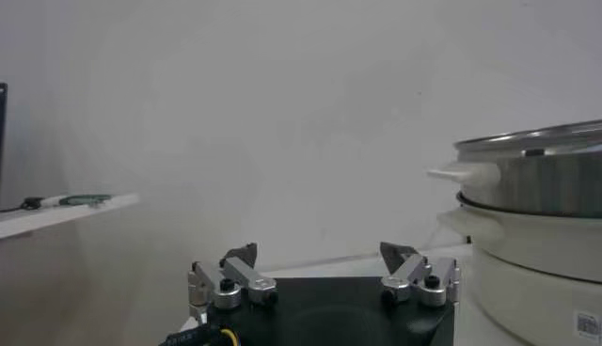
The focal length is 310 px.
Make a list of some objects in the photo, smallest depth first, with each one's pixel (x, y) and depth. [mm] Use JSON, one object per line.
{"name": "white electric pot", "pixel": [571, 247], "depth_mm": 267}
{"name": "white electric pot", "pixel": [540, 308], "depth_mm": 296}
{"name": "white shelf", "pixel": [18, 222], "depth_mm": 343}

